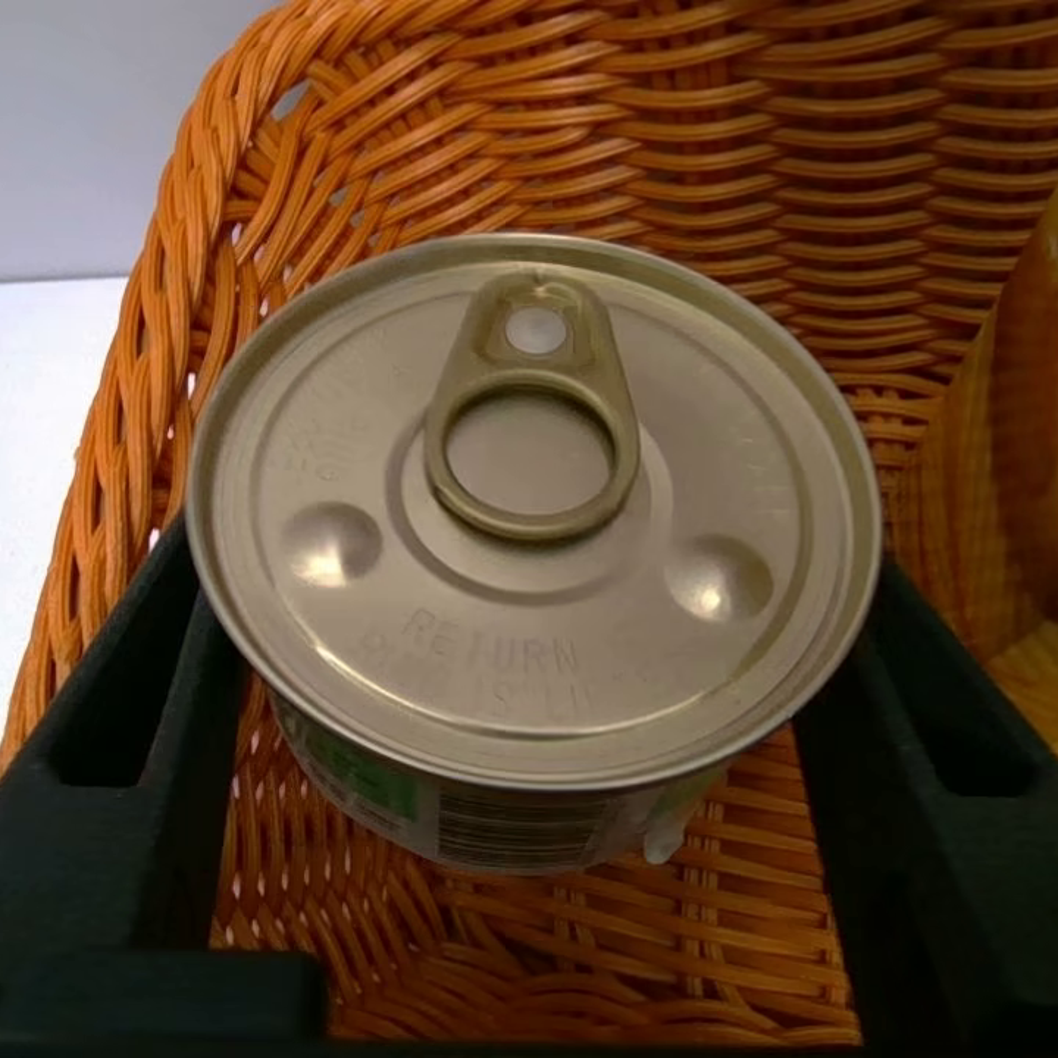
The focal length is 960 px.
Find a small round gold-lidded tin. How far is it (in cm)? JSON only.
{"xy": [538, 504], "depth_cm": 9.3}
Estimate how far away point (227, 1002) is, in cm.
6.1
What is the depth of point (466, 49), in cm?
15.8
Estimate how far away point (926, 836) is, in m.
0.077
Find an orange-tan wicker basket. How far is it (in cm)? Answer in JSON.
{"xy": [813, 144], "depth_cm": 15.7}
